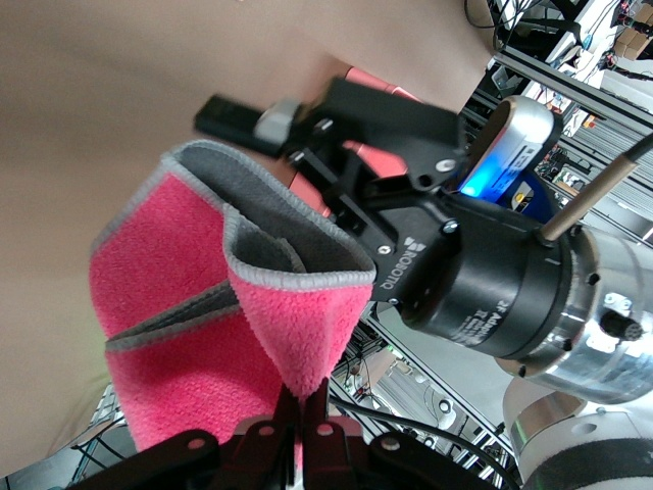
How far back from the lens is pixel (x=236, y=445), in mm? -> 114mm
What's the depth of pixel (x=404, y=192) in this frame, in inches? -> 7.7in
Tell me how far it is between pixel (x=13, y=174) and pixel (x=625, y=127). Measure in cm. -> 129.4cm
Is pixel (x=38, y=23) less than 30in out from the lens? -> Yes
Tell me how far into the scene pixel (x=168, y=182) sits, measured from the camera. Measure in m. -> 0.176m
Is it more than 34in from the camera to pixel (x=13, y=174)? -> No
